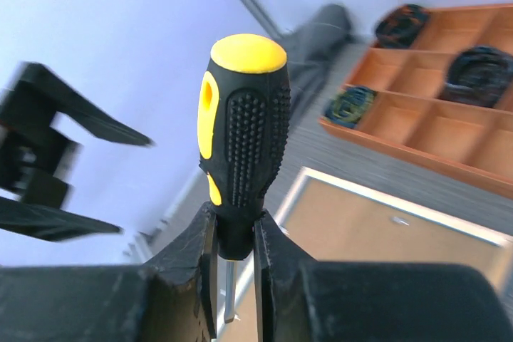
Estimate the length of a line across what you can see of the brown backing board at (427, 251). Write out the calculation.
Actual span ≈ 34.1 cm
Opposite edges: (283, 203), (508, 278)
Apparent span = sqrt((508 - 283)^2 + (278 - 203)^2) = 237 px
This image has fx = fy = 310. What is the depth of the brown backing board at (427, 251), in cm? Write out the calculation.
Depth = focal length * actual span / apparent span = 310 * 34.1 / 237 = 44.6 cm
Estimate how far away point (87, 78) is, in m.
0.72
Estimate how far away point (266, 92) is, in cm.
8.5
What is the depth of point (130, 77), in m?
0.77
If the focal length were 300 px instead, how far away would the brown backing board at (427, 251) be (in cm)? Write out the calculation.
Depth = focal length * actual span / apparent span = 300 * 34.1 / 237 = 43.2 cm
